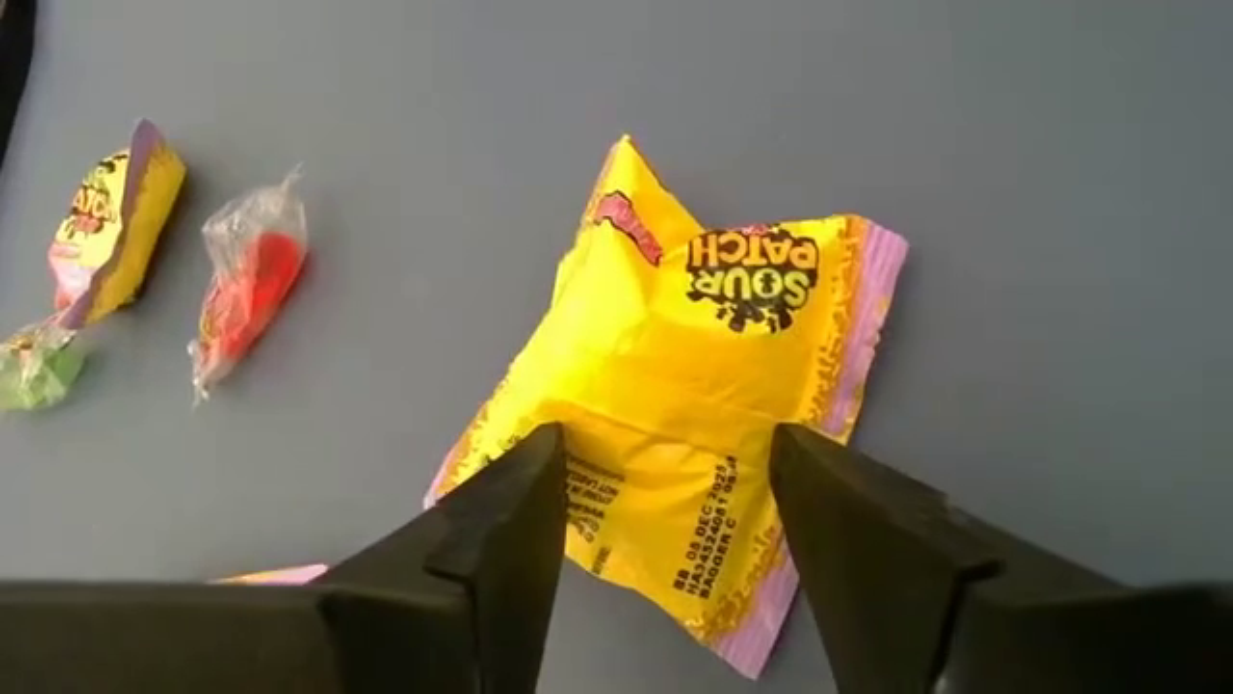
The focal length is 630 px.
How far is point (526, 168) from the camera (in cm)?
16.0
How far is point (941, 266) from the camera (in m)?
0.107
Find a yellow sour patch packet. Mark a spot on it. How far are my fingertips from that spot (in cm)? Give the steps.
Where the fingertips would meet: pixel (679, 462), depth ~ 11.0 cm
Yellow sour patch packet: pixel (702, 394), depth ~ 10.4 cm
Forward = object depth - fingertip depth = 10.4 - 11.0 = -0.6 cm
Right of the fingertips ~ 0.3 cm
Down from the fingertips ~ -1.2 cm
Straight-line distance = sqrt(forward**2 + right**2 + down**2) = sqrt((-0.6)**2 + 0.3**2 + (-1.2)**2) = 1.4 cm
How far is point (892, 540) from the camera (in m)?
0.071
